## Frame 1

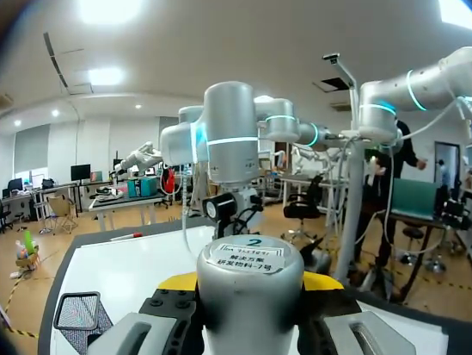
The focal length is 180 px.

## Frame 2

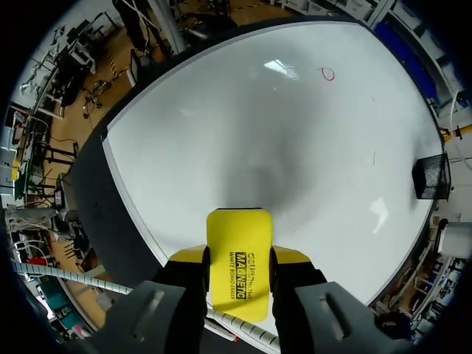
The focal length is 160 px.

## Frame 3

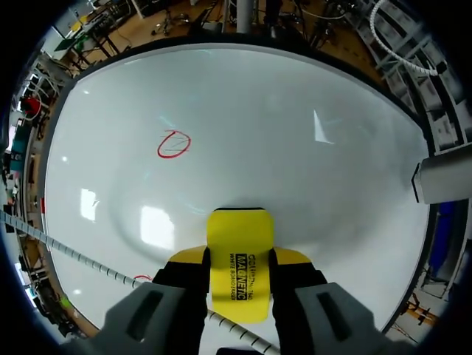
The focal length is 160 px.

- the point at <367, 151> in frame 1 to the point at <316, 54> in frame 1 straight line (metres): 2.00
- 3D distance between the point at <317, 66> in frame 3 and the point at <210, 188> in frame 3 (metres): 0.21
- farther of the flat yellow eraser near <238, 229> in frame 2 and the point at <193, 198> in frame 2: point at <193, 198> in frame 2
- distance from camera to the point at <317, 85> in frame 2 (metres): 0.18
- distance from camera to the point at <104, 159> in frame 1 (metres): 3.99
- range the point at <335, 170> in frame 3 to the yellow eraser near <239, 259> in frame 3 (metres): 0.12
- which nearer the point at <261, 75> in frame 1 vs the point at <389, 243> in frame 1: point at <389, 243> in frame 1
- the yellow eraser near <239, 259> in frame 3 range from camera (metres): 0.09
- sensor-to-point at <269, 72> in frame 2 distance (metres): 0.19
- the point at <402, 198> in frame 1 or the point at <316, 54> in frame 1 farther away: point at <316, 54> in frame 1
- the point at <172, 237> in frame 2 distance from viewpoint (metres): 0.18
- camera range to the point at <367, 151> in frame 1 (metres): 0.83
